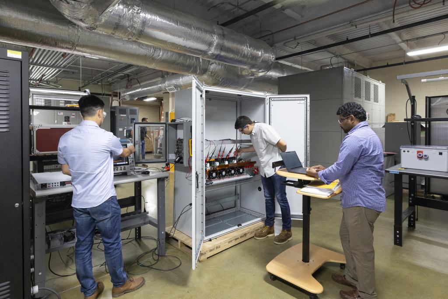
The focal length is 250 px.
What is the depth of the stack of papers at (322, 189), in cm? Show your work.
Edge pixels: (299, 191), (340, 185)
Physical size ≈ 31.4 cm
Size in the image = √((340 − 299)² + (191 − 185)²) = 41 px
Depth = focal length × physical size / size in the image = 250 × 31.4 / 41 = 191.5 cm
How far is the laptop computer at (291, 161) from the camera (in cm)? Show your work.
Edge pixels: (280, 153), (306, 173)
Physical size ≈ 29.4 cm
Size in the image = √((306 − 280)² + (173 − 153)²) = 33 px
Depth = focal length × physical size / size in the image = 250 × 29.4 / 33 = 222.7 cm
